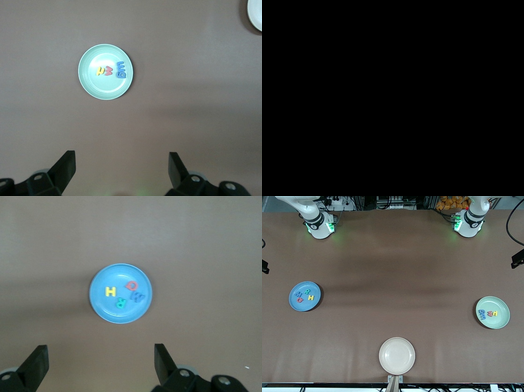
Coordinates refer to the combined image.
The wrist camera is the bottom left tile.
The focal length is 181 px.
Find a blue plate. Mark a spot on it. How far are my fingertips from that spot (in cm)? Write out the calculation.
Where the fingertips would meet: pixel (101, 346), depth ~ 16.4 cm
Blue plate: pixel (103, 308), depth ~ 59.7 cm
Ahead = object depth - fingertip depth = 59.7 - 16.4 = 43.3 cm
Right of the fingertips ~ -2.4 cm
Down from the fingertips ~ 3.1 cm
Distance = sqrt(ahead**2 + right**2 + down**2) = sqrt(43.3**2 + (-2.4)**2 + 3.1**2) = 43.5 cm
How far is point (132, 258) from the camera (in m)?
0.584
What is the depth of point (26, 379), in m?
0.113
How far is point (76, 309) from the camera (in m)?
0.604
